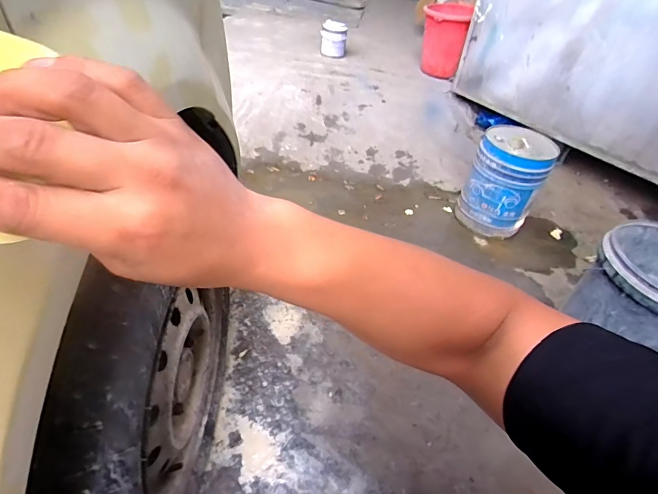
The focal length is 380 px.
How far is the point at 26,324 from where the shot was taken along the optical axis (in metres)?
0.222

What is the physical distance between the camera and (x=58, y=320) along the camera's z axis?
0.800 ft

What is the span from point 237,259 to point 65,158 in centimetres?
8.2

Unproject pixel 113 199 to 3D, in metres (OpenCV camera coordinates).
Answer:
(-0.086, -0.019, 0.156)

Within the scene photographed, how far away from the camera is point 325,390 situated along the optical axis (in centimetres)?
93.3

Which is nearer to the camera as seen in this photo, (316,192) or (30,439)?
(30,439)

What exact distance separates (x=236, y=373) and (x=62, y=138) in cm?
88.2

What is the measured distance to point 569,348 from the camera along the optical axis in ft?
0.809

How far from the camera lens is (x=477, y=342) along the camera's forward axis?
26.4 cm

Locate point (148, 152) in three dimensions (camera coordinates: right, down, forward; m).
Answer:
(-0.075, -0.039, 0.163)

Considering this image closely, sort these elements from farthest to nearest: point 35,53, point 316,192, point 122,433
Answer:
point 316,192, point 122,433, point 35,53

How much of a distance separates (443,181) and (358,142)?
1.476ft

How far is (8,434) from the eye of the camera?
0.718 feet

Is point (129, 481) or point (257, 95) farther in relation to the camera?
point (257, 95)

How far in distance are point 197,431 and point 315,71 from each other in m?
2.074

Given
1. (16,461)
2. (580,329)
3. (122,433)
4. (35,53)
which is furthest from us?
(122,433)

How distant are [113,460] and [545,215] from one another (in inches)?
71.38

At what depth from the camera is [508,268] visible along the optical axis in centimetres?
139.2

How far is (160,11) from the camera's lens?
0.391 m

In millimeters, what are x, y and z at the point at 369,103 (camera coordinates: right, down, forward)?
(218, -769, 2068)

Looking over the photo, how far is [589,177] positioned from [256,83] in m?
1.759

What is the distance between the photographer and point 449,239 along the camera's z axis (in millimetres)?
1510

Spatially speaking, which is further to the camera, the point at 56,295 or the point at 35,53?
the point at 56,295
